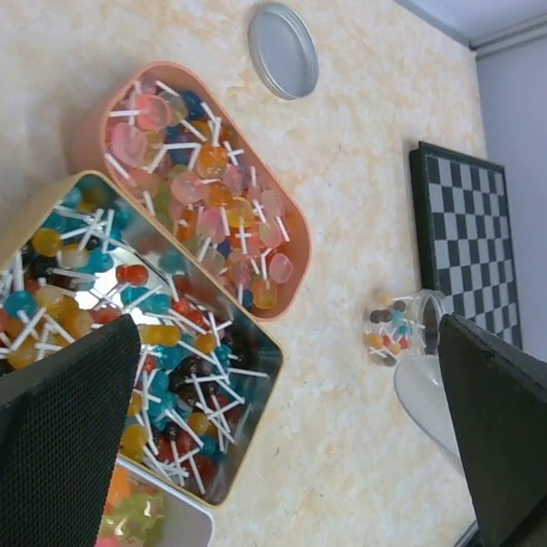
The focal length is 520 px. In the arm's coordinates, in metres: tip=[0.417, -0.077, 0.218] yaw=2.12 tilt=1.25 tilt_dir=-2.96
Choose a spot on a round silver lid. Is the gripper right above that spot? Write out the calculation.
Round silver lid: pixel (281, 45)
Where the gripper would land: (19, 348)
Gap right in the image ~ 0.193 m
Gap up in the image ~ 0.283 m
Image right, in the arm's axes = (cos(yaw), sin(yaw)) = (cos(2.12), sin(2.12)) = (-0.522, 0.853)
Image up, in the arm's axes = (-sin(yaw), cos(yaw)) = (-0.853, -0.522)
Move = gap right * image right + gap up * image up = 0.193 * (-0.522, 0.853) + 0.283 * (-0.853, -0.522) = (-0.342, 0.017) m
New position = tip + move = (0.417, -0.077) + (-0.342, 0.017) = (0.075, -0.060) m
Length of the move = sqrt((-0.342)**2 + 0.017**2) = 0.342 m
Lined up (within 0.02 m)? 0.342 >= 0.02, so no
